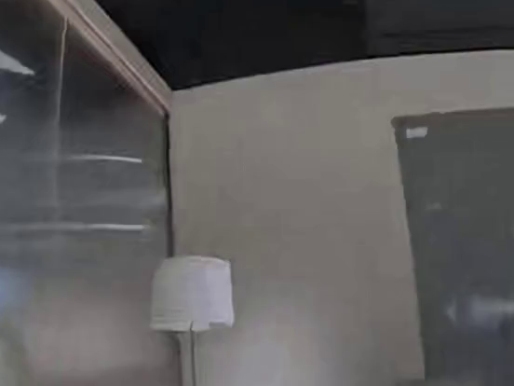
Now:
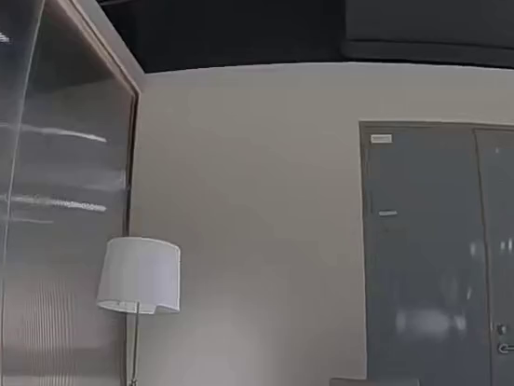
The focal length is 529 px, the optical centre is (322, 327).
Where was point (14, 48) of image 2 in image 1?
[41, 81]
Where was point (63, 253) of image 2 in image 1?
[113, 276]
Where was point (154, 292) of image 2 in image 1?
[206, 309]
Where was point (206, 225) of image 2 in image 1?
[251, 235]
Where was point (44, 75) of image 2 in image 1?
[74, 103]
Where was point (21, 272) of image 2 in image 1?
[73, 301]
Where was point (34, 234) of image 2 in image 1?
[82, 262]
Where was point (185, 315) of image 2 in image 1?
[240, 328]
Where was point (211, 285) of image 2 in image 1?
[264, 296]
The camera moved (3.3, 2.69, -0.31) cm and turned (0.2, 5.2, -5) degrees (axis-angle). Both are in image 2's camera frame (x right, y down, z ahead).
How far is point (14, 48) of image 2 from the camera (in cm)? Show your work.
Same point in image 1: (41, 81)
Lens distortion: too large to triangulate
Depth by eye ≈ 167.5 cm
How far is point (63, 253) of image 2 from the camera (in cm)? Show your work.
Same point in image 1: (113, 276)
Lens distortion: too large to triangulate
Depth by eye ≈ 221.6 cm
